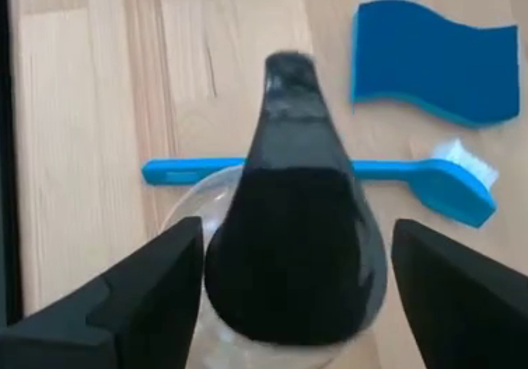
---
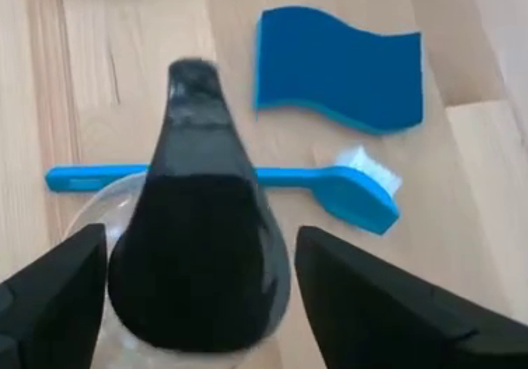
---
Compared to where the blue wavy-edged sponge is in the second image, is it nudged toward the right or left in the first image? Right.
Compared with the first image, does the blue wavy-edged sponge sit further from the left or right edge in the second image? Right.
